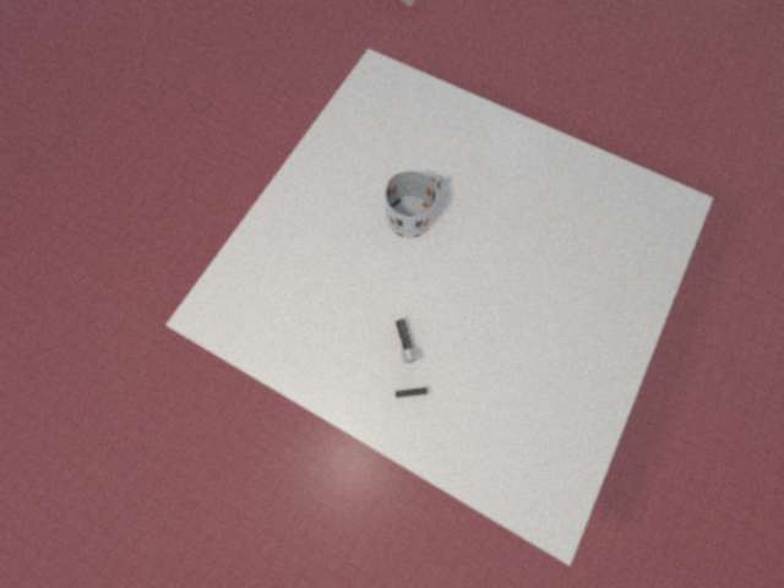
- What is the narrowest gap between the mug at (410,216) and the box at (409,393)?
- Approx. 284 mm.
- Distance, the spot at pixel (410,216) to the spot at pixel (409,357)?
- Approx. 282 mm.
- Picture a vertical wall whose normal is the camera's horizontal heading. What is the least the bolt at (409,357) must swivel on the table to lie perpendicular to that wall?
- Approx. 14°.
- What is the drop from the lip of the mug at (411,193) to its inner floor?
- Approx. 83 mm.
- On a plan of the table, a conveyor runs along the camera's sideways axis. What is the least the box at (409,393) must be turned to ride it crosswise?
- Approx. 86°.
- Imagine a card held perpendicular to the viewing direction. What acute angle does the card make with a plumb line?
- Approx. 72°.
